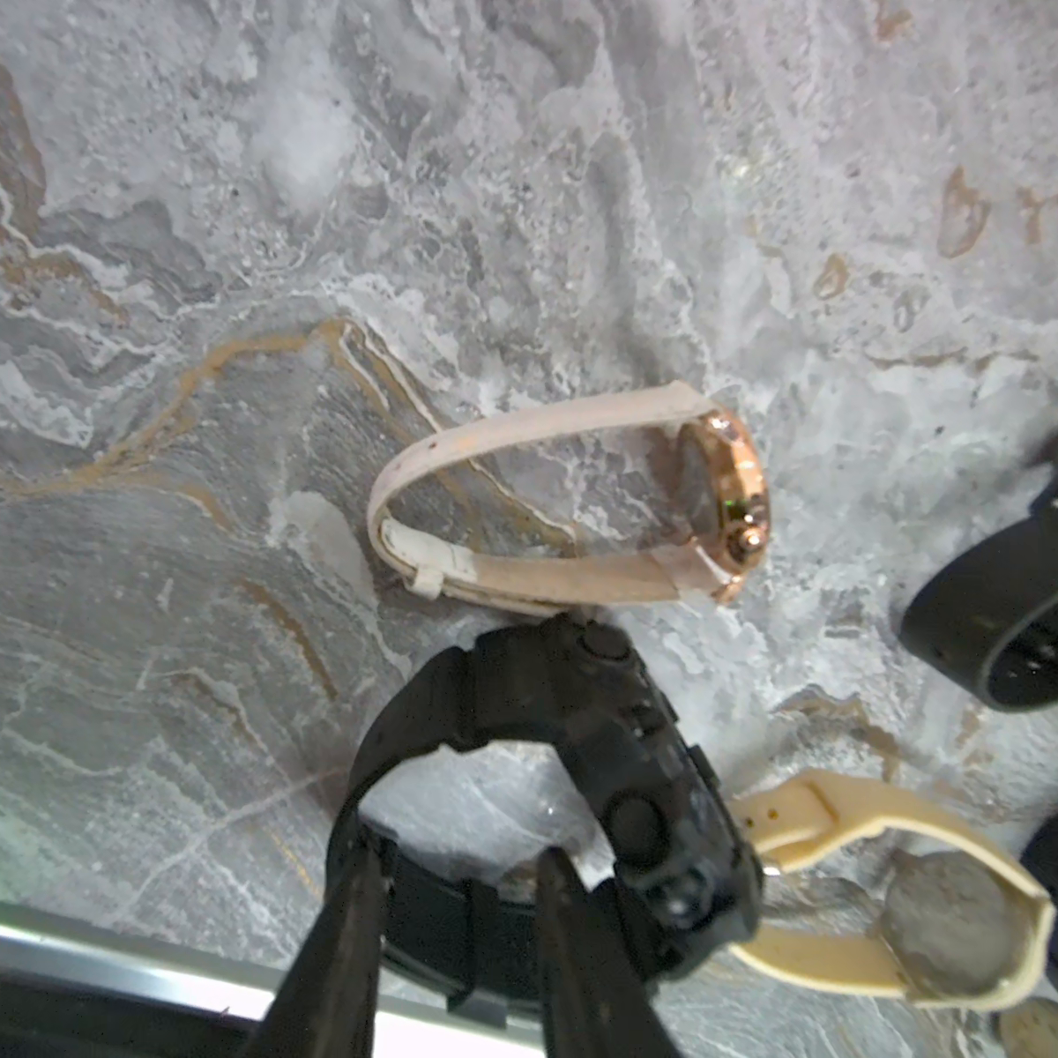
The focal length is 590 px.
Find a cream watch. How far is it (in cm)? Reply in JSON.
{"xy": [699, 567], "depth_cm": 12.1}
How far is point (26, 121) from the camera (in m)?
0.09
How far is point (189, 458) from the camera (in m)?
0.11
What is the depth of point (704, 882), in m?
0.09
